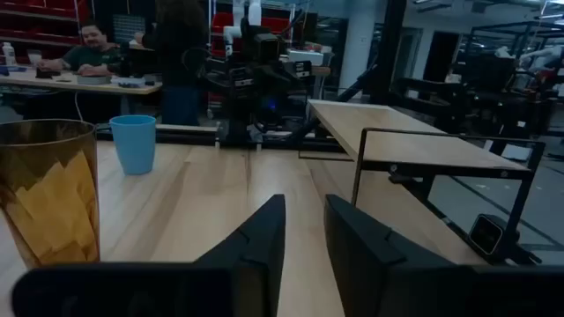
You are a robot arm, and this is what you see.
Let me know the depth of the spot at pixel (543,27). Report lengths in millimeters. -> 3660 mm
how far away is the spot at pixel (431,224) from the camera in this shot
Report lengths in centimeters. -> 47.6 cm
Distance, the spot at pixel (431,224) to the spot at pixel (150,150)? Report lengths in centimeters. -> 52.8 cm
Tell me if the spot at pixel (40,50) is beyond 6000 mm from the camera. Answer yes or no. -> No
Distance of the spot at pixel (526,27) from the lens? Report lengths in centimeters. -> 372.8 cm
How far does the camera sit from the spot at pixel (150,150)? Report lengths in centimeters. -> 55.2 cm
